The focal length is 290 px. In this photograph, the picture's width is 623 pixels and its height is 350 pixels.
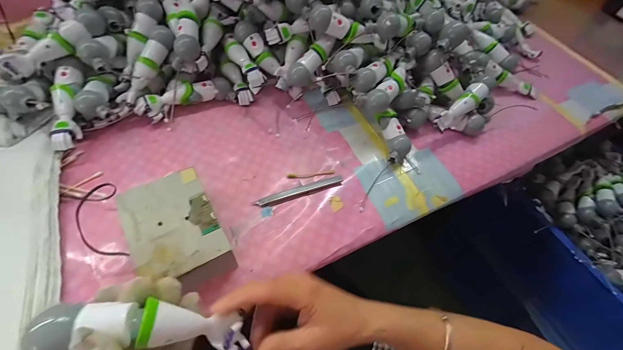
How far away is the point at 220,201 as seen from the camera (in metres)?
0.393

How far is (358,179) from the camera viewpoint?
1.422 feet

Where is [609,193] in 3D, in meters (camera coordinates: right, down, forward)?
(0.668, 0.042, 0.641)

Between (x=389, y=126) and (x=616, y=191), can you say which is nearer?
(x=389, y=126)

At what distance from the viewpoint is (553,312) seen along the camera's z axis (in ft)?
2.441

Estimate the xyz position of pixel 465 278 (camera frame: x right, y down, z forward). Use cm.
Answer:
(51.6, 34.7, 95.7)

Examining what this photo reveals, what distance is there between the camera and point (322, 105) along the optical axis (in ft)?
1.662

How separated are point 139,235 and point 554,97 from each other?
0.782 metres

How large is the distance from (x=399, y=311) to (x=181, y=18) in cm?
49.7

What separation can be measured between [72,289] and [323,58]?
0.445 m

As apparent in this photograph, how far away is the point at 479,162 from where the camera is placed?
46.9 centimetres

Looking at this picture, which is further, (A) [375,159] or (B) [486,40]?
(B) [486,40]

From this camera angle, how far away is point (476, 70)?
1.661ft

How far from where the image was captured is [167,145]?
0.437 m

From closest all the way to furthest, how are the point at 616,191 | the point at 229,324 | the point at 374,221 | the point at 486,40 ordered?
the point at 229,324 < the point at 374,221 < the point at 486,40 < the point at 616,191

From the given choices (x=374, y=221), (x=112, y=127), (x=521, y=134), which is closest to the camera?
(x=374, y=221)

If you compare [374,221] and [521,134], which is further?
[521,134]

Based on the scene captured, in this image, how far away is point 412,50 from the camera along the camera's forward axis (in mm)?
463

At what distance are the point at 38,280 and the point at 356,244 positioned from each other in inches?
14.50

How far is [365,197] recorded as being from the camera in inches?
16.50

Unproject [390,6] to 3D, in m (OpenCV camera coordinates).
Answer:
(0.130, -0.279, 0.474)

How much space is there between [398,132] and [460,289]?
31.47 inches

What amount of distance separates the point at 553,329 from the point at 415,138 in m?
0.702
